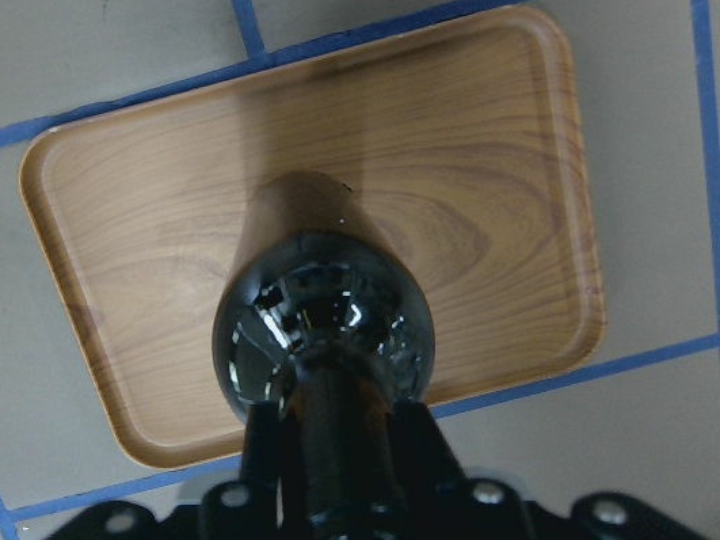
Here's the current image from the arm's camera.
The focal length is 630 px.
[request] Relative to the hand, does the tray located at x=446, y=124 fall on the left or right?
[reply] right
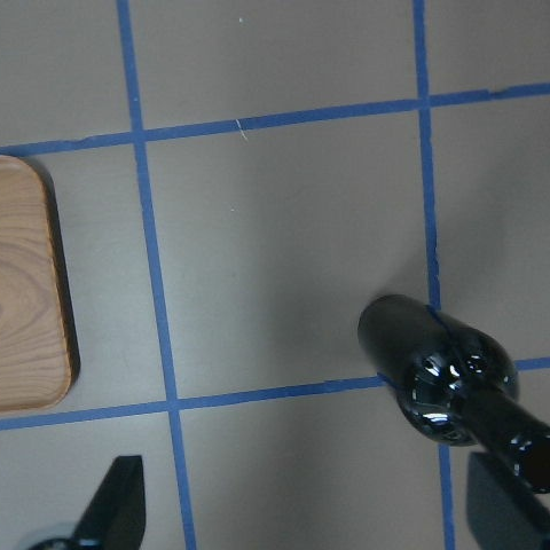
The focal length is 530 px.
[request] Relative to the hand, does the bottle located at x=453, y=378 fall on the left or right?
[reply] right
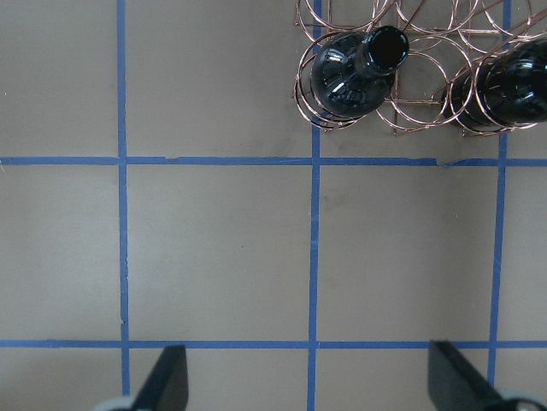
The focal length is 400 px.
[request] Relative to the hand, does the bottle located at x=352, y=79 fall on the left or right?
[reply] right
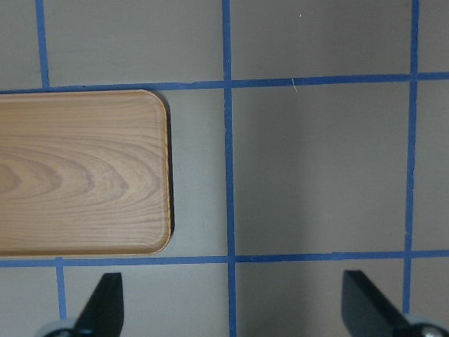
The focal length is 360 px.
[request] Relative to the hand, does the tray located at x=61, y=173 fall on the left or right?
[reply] left
